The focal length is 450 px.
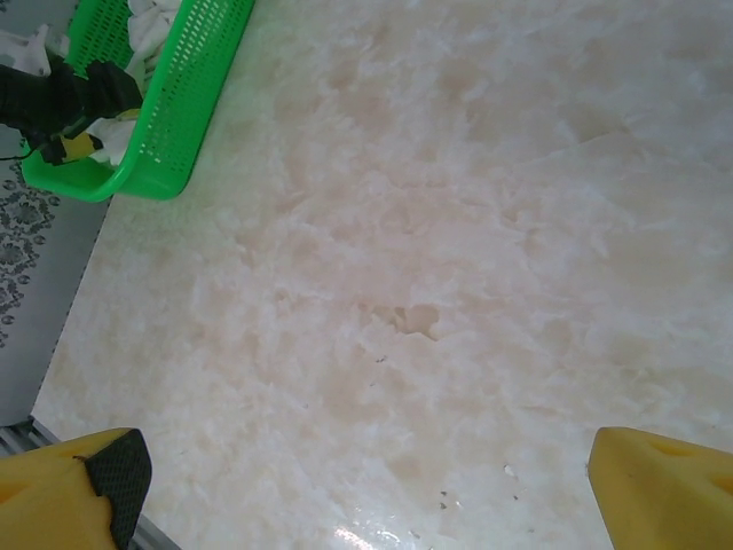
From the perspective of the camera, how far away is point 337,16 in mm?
496

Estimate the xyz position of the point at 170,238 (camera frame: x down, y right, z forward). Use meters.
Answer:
(-0.050, -0.242, 0.552)

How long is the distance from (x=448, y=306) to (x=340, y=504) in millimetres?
181

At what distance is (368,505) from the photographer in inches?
13.73

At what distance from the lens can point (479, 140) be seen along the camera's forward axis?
37.5 cm

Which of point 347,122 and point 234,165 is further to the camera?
point 234,165

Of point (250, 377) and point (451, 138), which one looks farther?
point (250, 377)

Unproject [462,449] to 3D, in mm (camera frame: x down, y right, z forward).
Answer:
(123, 69, 324)

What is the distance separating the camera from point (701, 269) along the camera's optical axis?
0.278m

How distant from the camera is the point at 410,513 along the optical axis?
0.332 metres

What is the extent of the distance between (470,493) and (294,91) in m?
0.435

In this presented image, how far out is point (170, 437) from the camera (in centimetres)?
47.2

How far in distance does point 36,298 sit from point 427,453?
0.616 meters

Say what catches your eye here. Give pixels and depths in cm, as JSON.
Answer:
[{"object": "basket", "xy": [172, 103], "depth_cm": 49.5}]

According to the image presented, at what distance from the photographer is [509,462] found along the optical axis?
30.7 centimetres

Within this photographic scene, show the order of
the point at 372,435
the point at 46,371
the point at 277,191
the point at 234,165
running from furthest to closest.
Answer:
the point at 46,371 → the point at 234,165 → the point at 277,191 → the point at 372,435

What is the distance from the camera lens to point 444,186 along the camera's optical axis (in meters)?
0.381

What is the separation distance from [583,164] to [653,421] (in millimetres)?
181
